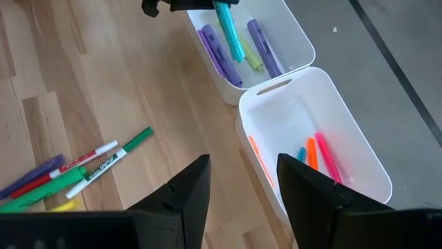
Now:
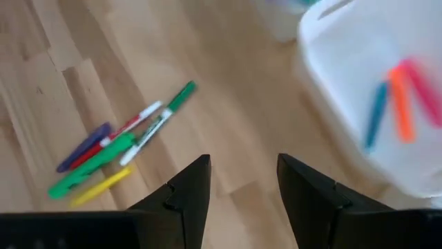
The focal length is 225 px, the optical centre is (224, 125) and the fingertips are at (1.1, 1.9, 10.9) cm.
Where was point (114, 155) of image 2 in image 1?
[61, 188]
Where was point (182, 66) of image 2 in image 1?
[143, 113]
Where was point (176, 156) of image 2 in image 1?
[123, 194]
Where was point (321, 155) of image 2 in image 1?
[253, 205]
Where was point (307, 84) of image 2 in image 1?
[244, 143]
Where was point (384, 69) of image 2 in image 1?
[304, 137]
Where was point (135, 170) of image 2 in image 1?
[81, 204]
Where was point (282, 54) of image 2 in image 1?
[229, 115]
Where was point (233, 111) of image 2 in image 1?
[182, 157]
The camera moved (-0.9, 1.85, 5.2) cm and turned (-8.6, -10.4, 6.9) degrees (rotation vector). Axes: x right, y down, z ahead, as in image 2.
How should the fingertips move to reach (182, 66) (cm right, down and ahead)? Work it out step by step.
Match in image 1: (143, 113)
Lens distortion: small
Corrected for the turn = (143, 113) rotated by (8.6, 10.4, -6.9) degrees = (183, 87)
Disparity in y = 87 − 66 = 21 px
Pixels from centre = 87 − 125 = -38 px
Depth = (focal length × move down − pixels from centre × move ahead) ÷ disparity = (225 × 1.85 − (-38) × 5.2) ÷ 21 = (416.25 − (-197.6)) ÷ 21 = 613.85 ÷ 21 = 29.2 cm
Right of the camera = (x − centre x) × depth ÷ focal length = (182 − 224) × 29.2 ÷ 225 = -5.5 cm
Down from the camera = (y − centre y) × depth ÷ focal length = (66 − 125) × 29.2 ÷ 225 = -7.7 cm
Offset = (right, down, depth) − fingertips = (-5.5, -7.7, 29.2) − (1.1, 1.9, 10.9) = (-6.6, -9.6, 18.3) cm
Would closing now pinch that exact spot? no
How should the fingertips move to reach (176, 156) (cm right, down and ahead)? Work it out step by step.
Match in image 1: (123, 194)
Lens distortion: small
Corrected for the turn = (123, 194) rotated by (8.6, 10.4, -6.9) degrees = (177, 164)
Disparity in y = 164 − 156 = 8 px, too small to triangulate
Depth by eye ≈ 28.1 cm
Right of the camera = (x − centre x) × depth ÷ focal length = (176 − 224) × 28.1 ÷ 225 = -6.0 cm
Down from the camera = (y − centre y) × depth ÷ focal length = (156 − 125) × 28.1 ÷ 225 = 3.9 cm
Offset = (right, down, depth) − fingertips = (-6.0, 3.9, 28.1) − (1.1, 1.9, 10.9) = (-7.1, 2.0, 17.2) cm
Would closing now pinch that exact spot? no
